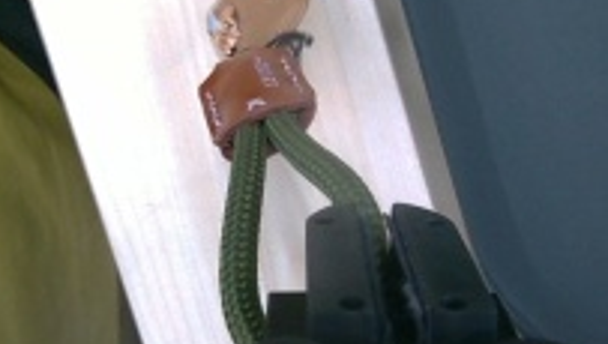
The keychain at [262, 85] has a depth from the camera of 16.5 cm.
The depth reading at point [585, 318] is 23.5 cm.
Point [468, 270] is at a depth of 8.5 cm.
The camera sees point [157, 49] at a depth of 24.7 cm.
